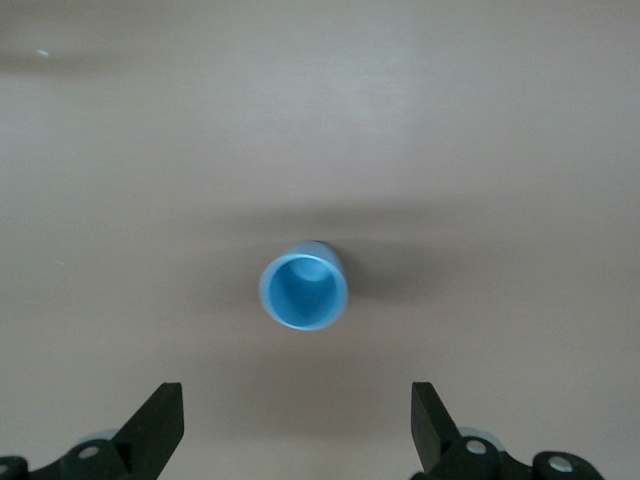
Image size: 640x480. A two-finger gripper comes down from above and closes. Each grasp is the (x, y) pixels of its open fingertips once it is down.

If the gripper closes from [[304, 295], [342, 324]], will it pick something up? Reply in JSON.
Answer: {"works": true}

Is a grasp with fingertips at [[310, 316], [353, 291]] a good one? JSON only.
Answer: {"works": false, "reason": "finger_hits_object"}

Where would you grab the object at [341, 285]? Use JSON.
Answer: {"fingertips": [[263, 247], [294, 271]]}

